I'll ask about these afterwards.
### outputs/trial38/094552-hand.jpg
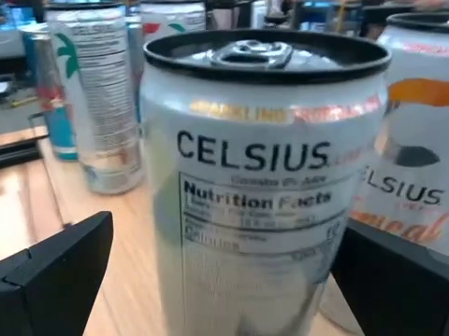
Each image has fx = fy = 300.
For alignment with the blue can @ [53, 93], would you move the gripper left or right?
left
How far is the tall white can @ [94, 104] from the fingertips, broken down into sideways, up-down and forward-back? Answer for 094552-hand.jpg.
left: 83 mm, up: 22 mm, forward: 138 mm
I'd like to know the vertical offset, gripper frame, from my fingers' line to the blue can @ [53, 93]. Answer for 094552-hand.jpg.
up: 23 mm
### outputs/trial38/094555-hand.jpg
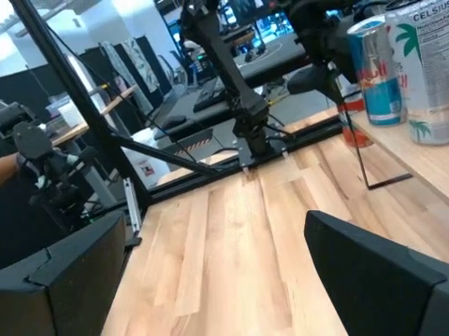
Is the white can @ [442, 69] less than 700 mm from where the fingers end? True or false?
true
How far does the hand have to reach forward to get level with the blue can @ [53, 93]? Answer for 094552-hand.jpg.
approximately 203 mm
